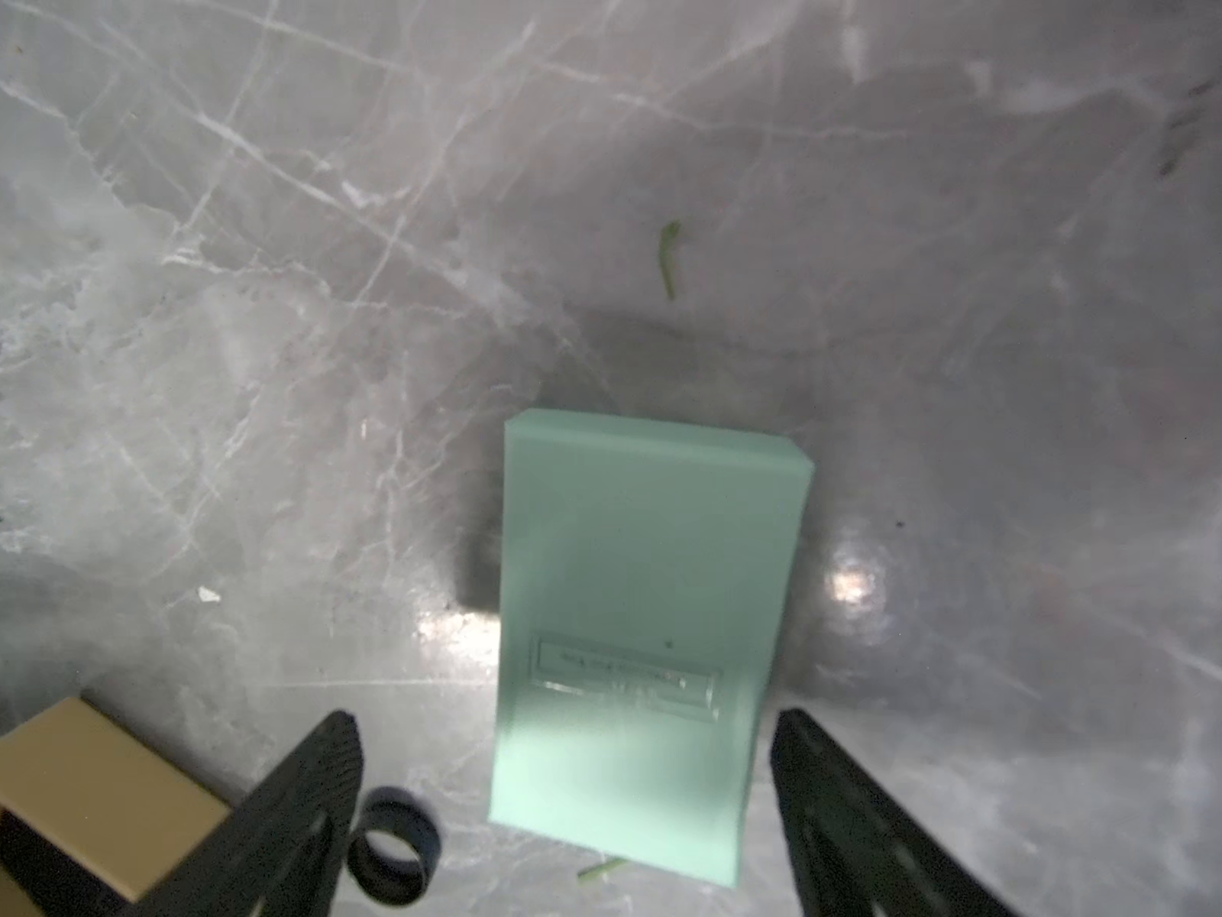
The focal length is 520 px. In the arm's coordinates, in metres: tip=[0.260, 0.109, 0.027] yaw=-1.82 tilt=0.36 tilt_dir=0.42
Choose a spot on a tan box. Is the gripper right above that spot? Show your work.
Tan box: pixel (124, 813)
Where the gripper would land: (556, 731)
Error right in the picture ≈ -0.113 m
Error up in the picture ≈ -0.043 m
Picture right, in the arm's axes = (cos(yaw), sin(yaw)) = (cos(-1.82), sin(-1.82)) = (-0.247, -0.969)
Picture up, in the arm's axes = (-sin(yaw), cos(yaw)) = (0.969, -0.247)
Move = error right × picture right + error up × picture up = -0.113 × (-0.247, -0.969) + (-0.043) × (0.969, -0.247) = (-0.014, 0.120) m
Goal = tip + move = (0.260, 0.109) + (-0.014, 0.120) = (0.246, 0.229) m
Distance to move = √((-0.014)² + 0.120²) = 0.121 m
Lined up (within 0.02 m)? 0.121 ≥ 0.02, so no
